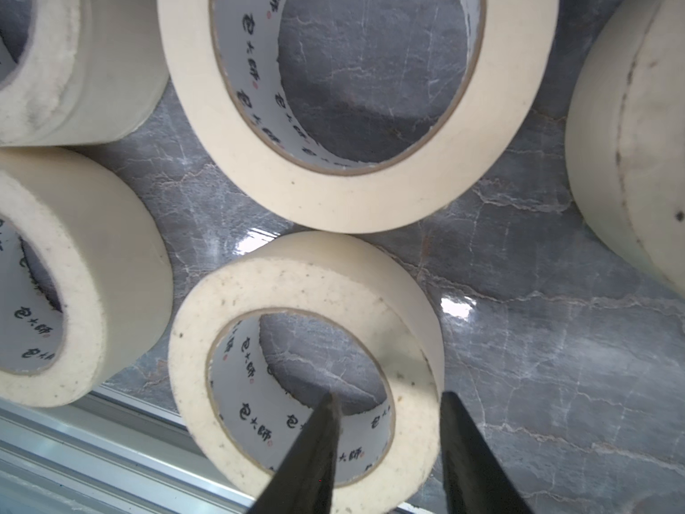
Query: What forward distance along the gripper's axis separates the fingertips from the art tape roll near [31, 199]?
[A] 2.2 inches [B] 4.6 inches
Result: A
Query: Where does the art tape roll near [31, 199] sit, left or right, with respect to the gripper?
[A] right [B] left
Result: B
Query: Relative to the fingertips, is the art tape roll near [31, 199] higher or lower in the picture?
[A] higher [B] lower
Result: A
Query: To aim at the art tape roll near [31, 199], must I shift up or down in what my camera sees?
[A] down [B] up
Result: B
